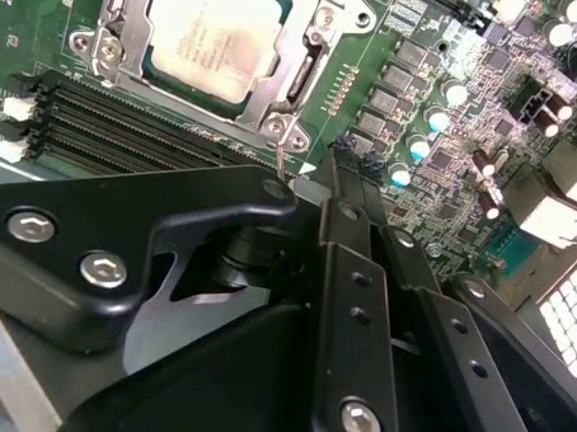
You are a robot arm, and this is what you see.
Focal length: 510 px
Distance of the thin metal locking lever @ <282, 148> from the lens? I'd say 8.4 inches.
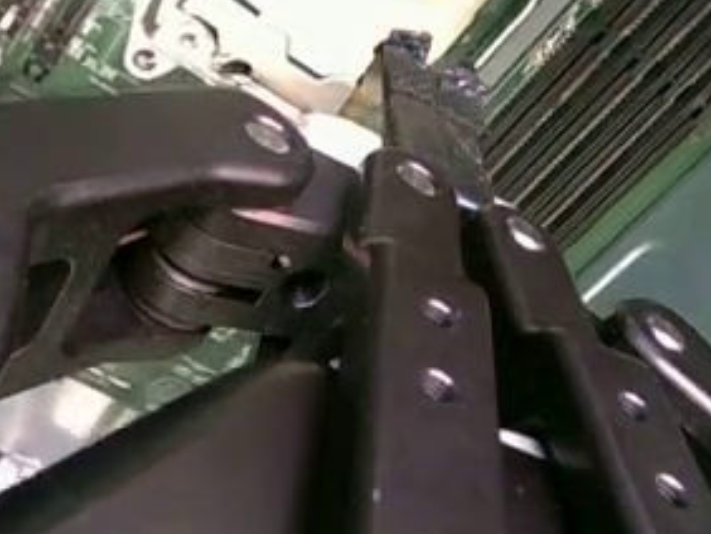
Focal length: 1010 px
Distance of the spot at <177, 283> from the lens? I'd say 4.3 inches.
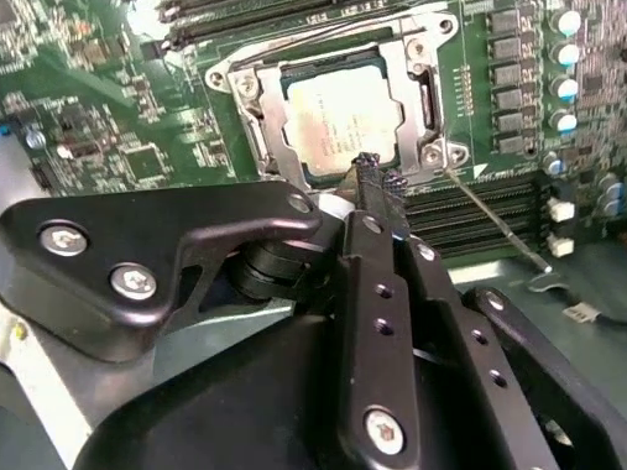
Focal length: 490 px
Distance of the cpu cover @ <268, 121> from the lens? I'd say 8.0 inches.
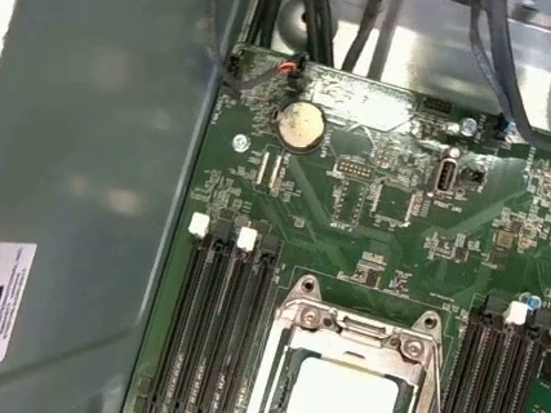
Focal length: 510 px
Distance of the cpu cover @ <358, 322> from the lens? I'd say 8.4 inches.
